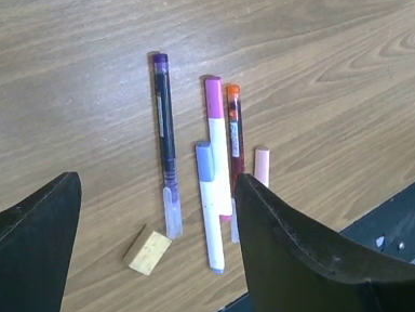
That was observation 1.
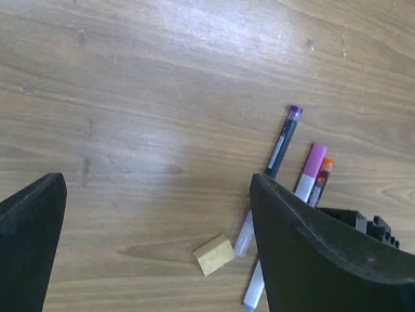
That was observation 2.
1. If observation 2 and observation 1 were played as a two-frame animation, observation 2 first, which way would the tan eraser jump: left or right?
left
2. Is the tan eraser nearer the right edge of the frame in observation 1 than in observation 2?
no
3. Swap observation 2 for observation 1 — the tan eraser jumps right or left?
left
